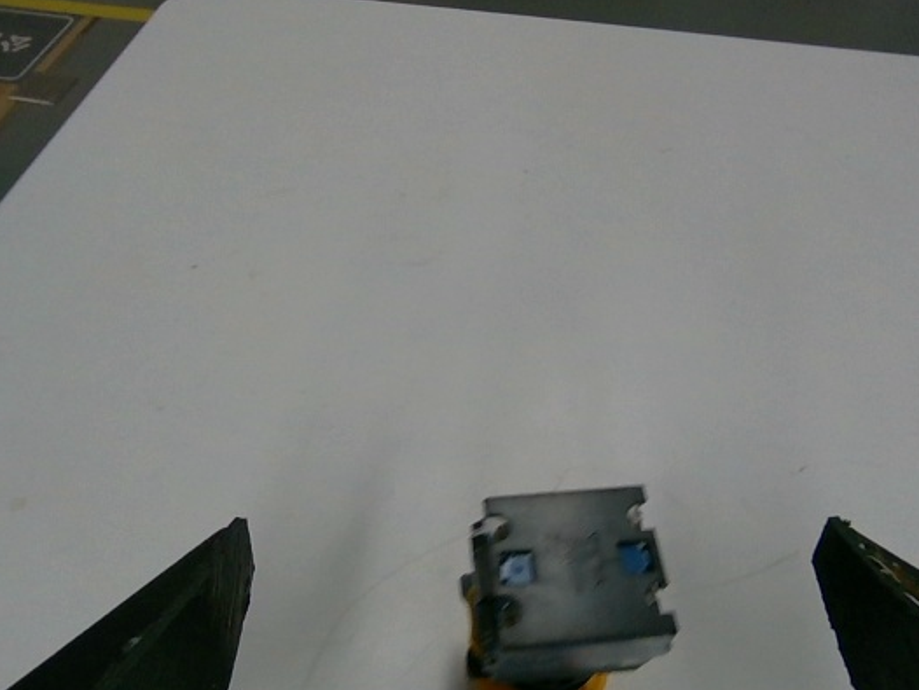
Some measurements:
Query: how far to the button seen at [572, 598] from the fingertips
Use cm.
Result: 1.9 cm
